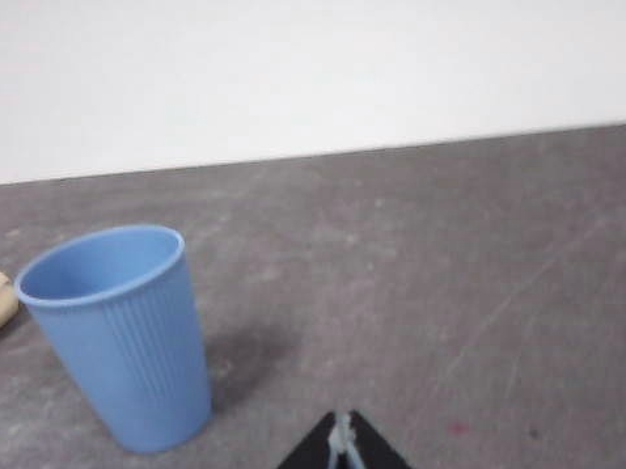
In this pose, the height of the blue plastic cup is 4 in.
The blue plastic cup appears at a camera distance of 10 in.
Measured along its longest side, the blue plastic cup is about 5 in.
